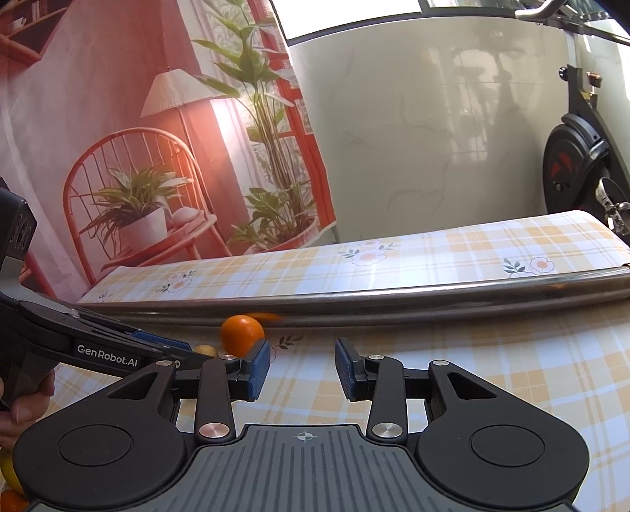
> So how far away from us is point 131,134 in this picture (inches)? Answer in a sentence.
From the lens, point 131,134 is about 24.5 in away.
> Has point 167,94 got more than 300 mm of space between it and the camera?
yes
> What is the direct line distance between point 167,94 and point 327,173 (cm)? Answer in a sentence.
Measured point to point, point 167,94 and point 327,173 are 76.6 cm apart.
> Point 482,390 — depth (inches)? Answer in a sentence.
The distance between the lens and point 482,390 is 2.6 in.
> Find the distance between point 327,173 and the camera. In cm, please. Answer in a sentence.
The camera is separated from point 327,173 by 123.5 cm.
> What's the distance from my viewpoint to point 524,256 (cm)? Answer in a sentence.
Looking through the camera, point 524,256 is about 22.9 cm away.
